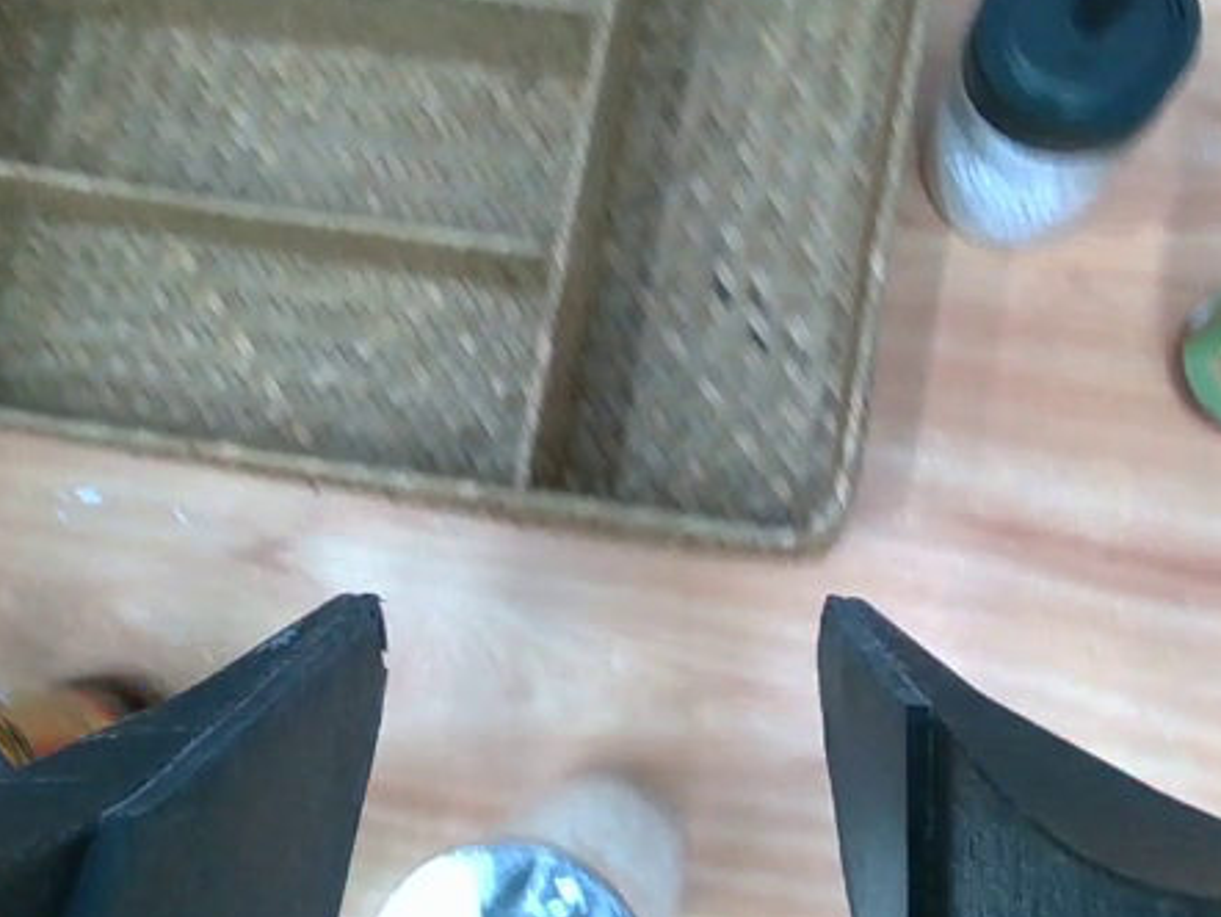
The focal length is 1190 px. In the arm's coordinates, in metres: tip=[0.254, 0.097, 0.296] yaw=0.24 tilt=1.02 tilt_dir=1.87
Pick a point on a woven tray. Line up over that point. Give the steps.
Woven tray: at (227, 95)
Spot straight below the gripper: (702, 636)
Error right in the picture: about -0.185 m
Error up in the picture: about 0.210 m
Picture right, in the arm's axes = (cos(yaw), sin(yaw)) = (cos(0.24), sin(0.24)) = (0.971, 0.238)
Picture up, in the arm's axes = (-sin(yaw), cos(yaw)) = (-0.238, 0.971)
Move = error right * picture right + error up * picture up = -0.185 * (0.971, 0.238) + 0.210 * (-0.238, 0.971) = (-0.230, 0.160) m
Goal = tip + move = (0.254, 0.097) + (-0.230, 0.160) = (0.024, 0.257) m
Distance to move = sqrt((-0.230)^2 + 0.160^2) = 0.280 m
Lined up before moving (within 0.02 m)? 0.280 >= 0.02, so no
